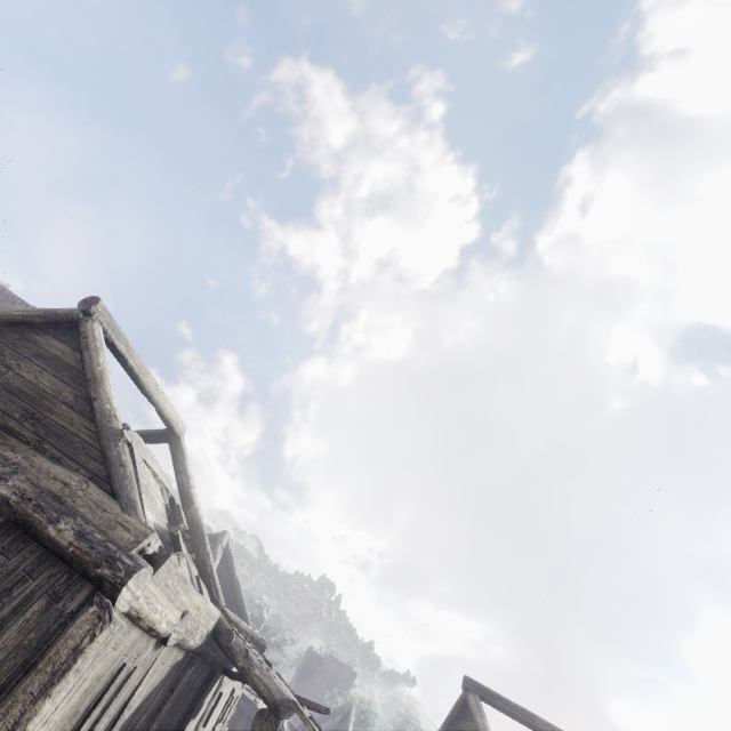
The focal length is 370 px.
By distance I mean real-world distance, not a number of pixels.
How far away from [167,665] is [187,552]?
195 cm

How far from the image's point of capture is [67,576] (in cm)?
466

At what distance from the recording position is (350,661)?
4984 centimetres

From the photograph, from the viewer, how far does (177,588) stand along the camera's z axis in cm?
606

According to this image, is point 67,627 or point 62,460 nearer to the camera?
point 67,627

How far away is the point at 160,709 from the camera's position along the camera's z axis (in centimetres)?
734

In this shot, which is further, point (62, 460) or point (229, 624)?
point (229, 624)

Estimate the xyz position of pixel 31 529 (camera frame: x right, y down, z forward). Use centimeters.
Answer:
(-448, 220, 490)

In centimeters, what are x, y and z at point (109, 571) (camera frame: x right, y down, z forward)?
(-328, 264, 467)

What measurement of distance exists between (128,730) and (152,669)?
52.7 inches

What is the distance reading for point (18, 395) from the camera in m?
6.47

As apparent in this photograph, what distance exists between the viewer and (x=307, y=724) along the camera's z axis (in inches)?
316

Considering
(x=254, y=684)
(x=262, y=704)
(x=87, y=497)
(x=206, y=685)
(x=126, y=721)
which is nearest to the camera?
(x=87, y=497)

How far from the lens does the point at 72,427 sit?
6.17 metres

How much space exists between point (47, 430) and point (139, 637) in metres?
3.64

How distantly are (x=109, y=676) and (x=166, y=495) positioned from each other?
2.96m

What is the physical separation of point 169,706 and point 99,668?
3.95 m

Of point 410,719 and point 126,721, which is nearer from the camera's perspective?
point 126,721

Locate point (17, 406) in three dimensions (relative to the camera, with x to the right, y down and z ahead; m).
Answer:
(-6.04, 0.70, 6.34)

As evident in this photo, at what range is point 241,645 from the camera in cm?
834

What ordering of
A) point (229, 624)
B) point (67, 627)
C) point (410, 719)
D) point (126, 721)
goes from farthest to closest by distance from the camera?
point (410, 719), point (229, 624), point (126, 721), point (67, 627)

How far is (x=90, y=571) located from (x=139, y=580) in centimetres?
59

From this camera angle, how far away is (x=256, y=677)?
7.97 meters
